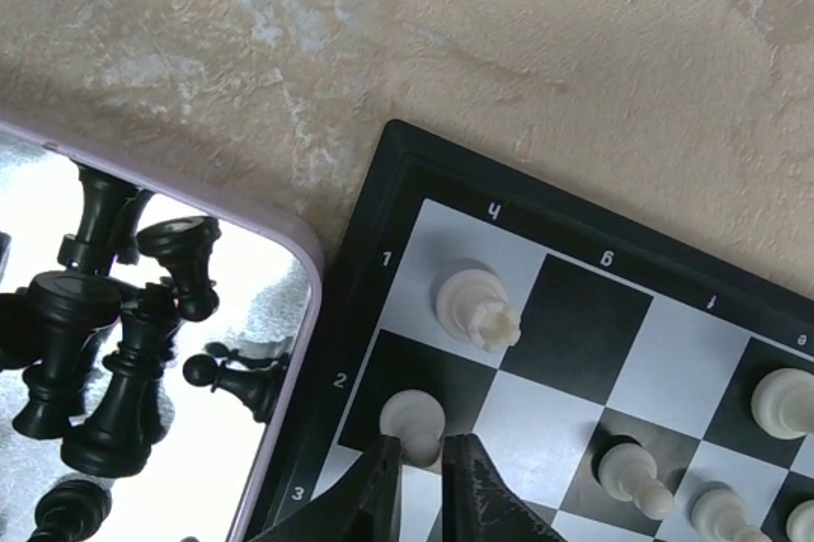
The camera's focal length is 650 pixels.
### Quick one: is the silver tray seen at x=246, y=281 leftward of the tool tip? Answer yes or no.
Yes

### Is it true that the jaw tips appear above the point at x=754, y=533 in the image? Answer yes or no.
Yes

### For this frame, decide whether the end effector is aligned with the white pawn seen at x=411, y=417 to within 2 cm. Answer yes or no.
Yes

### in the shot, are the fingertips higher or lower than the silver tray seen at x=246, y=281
Lower

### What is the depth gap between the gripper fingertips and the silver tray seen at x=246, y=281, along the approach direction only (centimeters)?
3.7 cm

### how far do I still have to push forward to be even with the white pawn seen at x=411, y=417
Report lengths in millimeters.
12 mm

